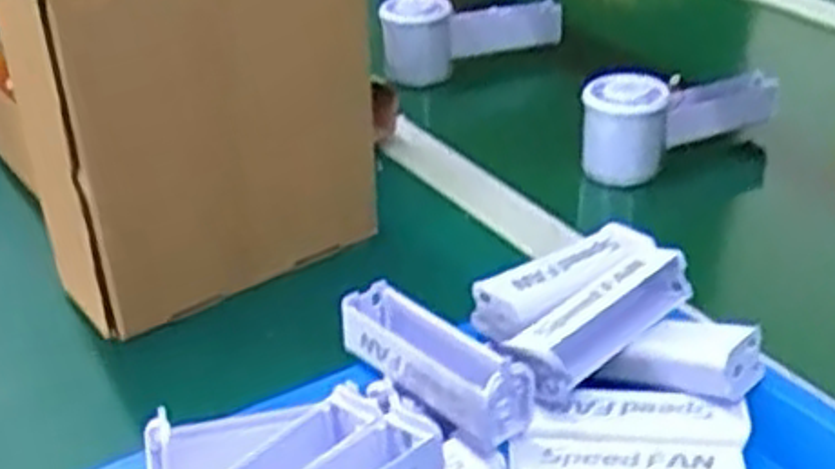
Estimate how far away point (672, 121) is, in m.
0.763
